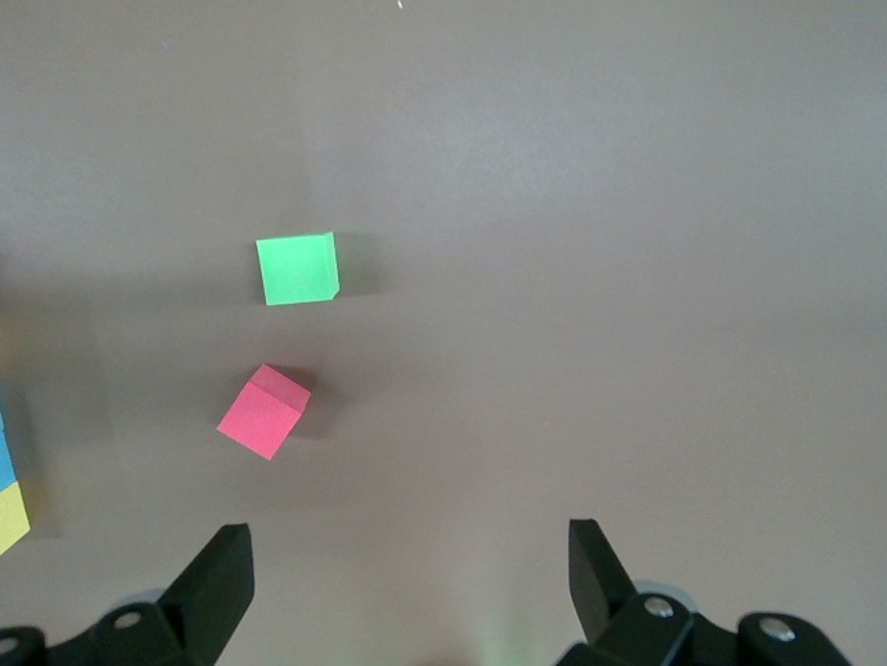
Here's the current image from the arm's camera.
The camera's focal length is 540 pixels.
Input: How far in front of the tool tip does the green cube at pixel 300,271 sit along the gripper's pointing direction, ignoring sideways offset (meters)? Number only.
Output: 0.339
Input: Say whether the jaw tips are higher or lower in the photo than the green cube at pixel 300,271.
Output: lower
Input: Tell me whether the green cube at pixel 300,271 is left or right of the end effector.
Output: left
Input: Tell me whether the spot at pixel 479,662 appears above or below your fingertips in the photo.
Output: below
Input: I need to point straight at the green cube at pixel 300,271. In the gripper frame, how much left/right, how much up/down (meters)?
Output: 0.120 to the left, 0.080 up
